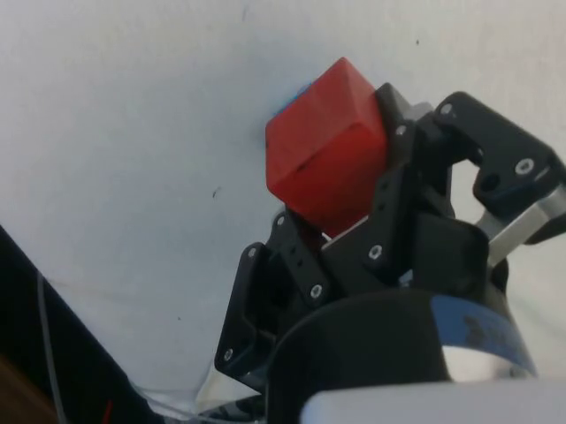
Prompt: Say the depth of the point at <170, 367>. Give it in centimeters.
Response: 71.9 centimeters

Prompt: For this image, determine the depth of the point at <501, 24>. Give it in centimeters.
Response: 37.2 centimeters

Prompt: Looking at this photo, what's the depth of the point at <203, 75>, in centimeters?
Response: 41.4 centimeters

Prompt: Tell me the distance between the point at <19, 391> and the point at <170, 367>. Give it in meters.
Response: 0.303 meters

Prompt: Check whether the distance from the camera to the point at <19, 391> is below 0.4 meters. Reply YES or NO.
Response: NO

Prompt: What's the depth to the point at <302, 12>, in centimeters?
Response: 37.5 centimeters

